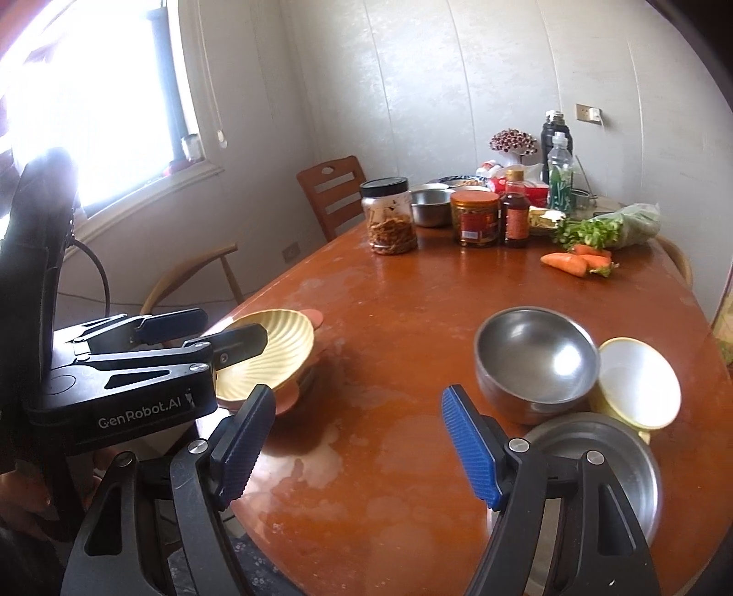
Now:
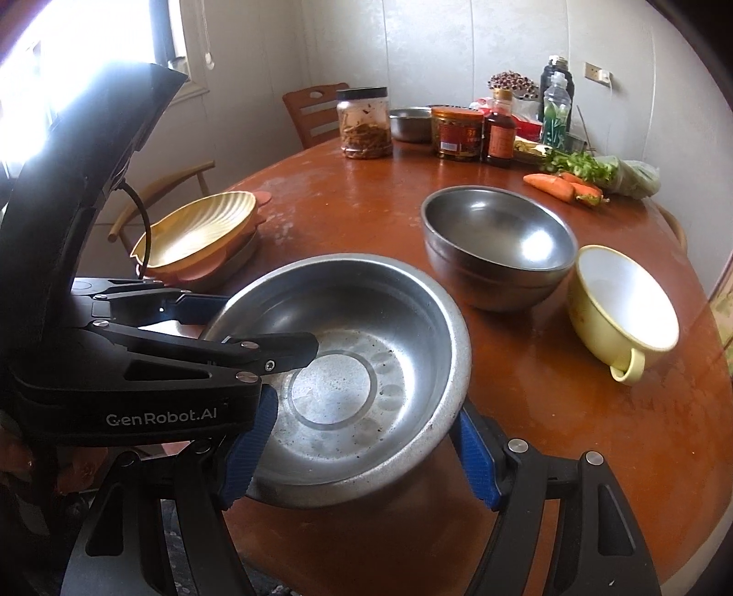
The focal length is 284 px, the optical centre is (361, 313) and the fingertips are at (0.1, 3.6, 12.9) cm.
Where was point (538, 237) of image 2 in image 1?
[567, 351]
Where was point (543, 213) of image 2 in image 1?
[571, 327]
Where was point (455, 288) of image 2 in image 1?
[502, 411]
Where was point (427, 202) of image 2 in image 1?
[478, 337]
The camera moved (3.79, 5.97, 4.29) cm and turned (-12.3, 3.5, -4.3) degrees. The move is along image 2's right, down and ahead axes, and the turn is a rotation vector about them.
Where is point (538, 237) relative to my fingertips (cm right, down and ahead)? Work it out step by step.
Same point in image 1: (567, 351)
Lens distortion: too large to triangulate
Estimated depth ≈ 18.6 cm
Right of the camera ≈ 14.0 cm
Down from the camera ≈ -6.0 cm
Offset = (right, down, depth) − fingertips = (14.0, -6.0, 18.6) − (0.1, 3.6, 12.9) = (13.9, -9.6, 5.7) cm
Between the fingers? no
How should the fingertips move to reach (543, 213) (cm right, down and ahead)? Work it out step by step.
Same point in image 1: (571, 327)
Lens distortion: too large to triangulate
Estimated depth ≈ 18.5 cm
Right of the camera ≈ 14.8 cm
Down from the camera ≈ -8.1 cm
Offset = (right, down, depth) − fingertips = (14.8, -8.1, 18.5) − (0.1, 3.6, 12.9) = (14.7, -11.7, 5.6) cm
Between the fingers? no
